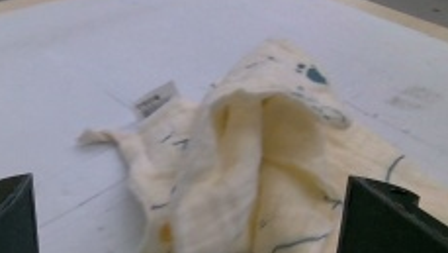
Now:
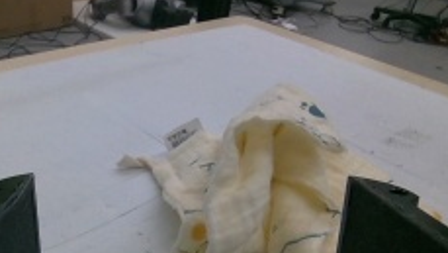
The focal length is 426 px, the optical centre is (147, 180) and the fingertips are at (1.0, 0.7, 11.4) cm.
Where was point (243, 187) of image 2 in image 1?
[223, 181]
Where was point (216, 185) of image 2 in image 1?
[187, 182]
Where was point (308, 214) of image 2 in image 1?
[303, 207]
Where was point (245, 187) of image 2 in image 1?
[225, 182]
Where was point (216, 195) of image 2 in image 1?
[187, 195]
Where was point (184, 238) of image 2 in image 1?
[152, 240]
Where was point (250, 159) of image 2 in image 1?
[232, 141]
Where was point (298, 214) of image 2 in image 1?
[291, 208]
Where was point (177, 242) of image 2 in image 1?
[142, 243]
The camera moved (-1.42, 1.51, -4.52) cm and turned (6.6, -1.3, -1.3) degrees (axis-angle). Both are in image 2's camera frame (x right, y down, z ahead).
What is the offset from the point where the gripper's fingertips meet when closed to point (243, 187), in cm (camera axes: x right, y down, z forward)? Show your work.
In image 1: (223, 181)
Lens distortion: small
Without the rotation = (223, 181) rotated by (-6.6, 1.3, 1.3) degrees = (233, 232)
Shift in y = 232 − 187 = 45 px
Pixels from centre = 232 − 180 = 52 px
Depth = (focal length × move down − pixels from centre × move ahead) / shift = (426 × 1.51 − 52 × (-4.52)) / 45 = (643.26 − (-235.04)) / 45 = 878.3 / 45 = 19.5 cm
Right of the camera = (x − centre x) × depth / focal length = (243 − 147) × 19.5 / 426 = 4.4 cm
Down from the camera = (y − centre y) × depth / focal length = (187 − 180) × 19.5 / 426 = 0.3 cm
From the fingertips = (right, down, depth) − fingertips = (4.4, 0.3, 19.5) − (1.0, 0.7, 11.4) = (3.4, -0.4, 8.1) cm
Between the fingers? no
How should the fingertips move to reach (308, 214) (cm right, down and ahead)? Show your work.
In image 1: (303, 207)
Lens distortion: small
Without the rotation = (303, 207) rotated by (-6.6, 1.3, 1.3) degrees = (315, 261)
Shift in y = 261 − 214 = 47 px
Pixels from centre = 261 − 180 = 81 px
Depth = (focal length × move down − pixels from centre × move ahead) / shift = (426 × 1.51 − 81 × (-4.52)) / 47 = (643.26 − (-366.12)) / 47 = 1009.38 / 47 = 21.5 cm
Right of the camera = (x − centre x) × depth / focal length = (308 − 147) × 21.5 / 426 = 8.1 cm
Down from the camera = (y − centre y) × depth / focal length = (214 − 180) × 21.5 / 426 = 1.7 cm
From the fingertips = (right, down, depth) − fingertips = (8.1, 1.7, 21.5) − (1.0, 0.7, 11.4) = (7.1, 1.0, 10.1) cm
Between the fingers? no
